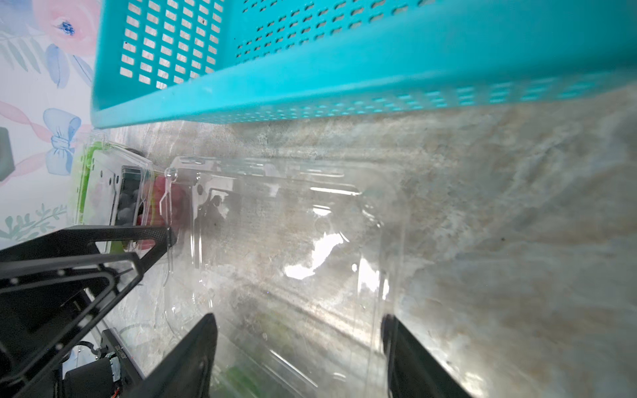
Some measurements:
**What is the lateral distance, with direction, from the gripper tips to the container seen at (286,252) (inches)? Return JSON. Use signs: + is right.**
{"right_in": -0.8}

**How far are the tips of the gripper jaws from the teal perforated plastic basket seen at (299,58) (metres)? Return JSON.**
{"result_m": 0.094}

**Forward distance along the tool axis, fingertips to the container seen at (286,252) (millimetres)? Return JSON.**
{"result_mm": 99}

